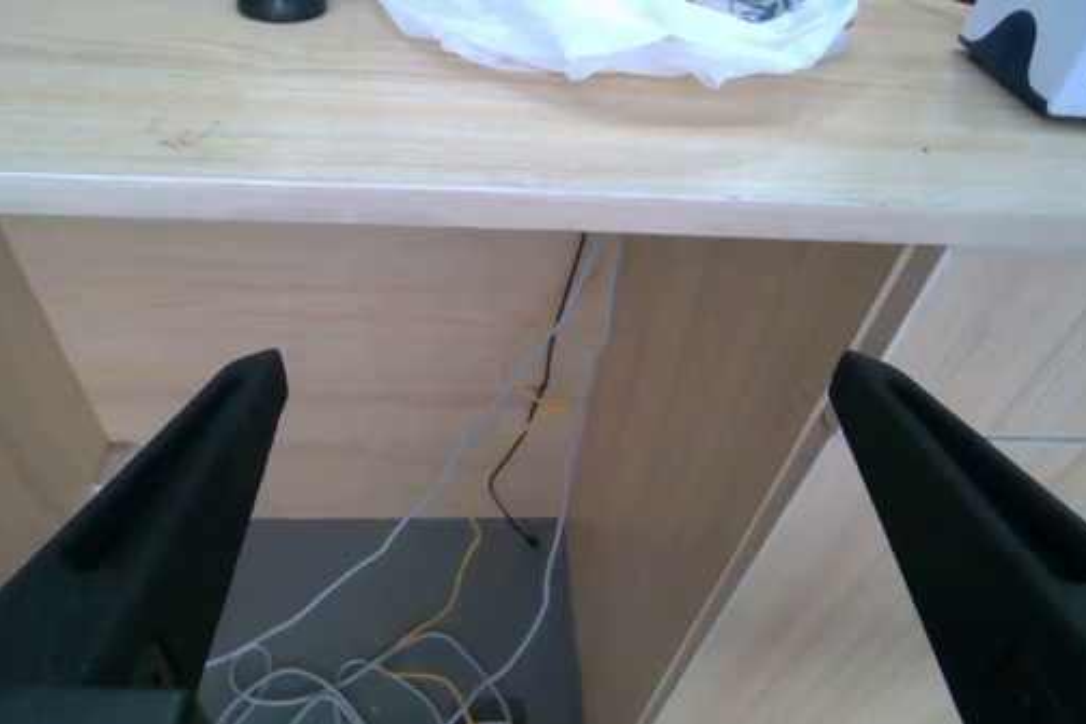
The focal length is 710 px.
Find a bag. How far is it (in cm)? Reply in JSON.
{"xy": [621, 33], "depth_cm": 34.3}
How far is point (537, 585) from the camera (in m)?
1.214
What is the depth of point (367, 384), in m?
1.032
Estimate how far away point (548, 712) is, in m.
1.098
